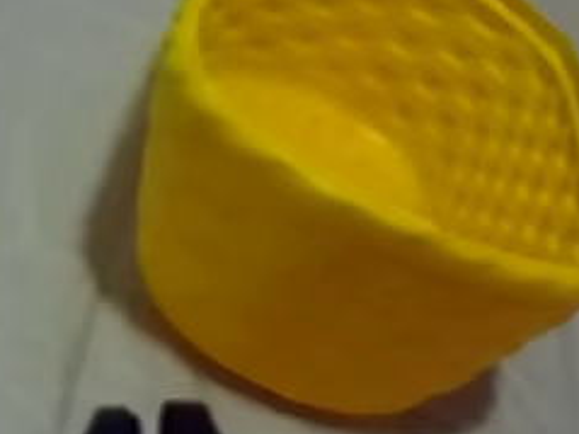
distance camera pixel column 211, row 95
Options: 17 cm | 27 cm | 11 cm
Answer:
27 cm
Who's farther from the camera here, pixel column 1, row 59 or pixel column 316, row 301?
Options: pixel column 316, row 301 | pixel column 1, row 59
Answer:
pixel column 1, row 59
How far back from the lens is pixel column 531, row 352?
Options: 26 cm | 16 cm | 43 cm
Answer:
43 cm
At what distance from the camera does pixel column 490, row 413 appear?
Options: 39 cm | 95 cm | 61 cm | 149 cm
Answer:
39 cm
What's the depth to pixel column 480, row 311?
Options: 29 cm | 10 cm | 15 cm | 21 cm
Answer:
29 cm
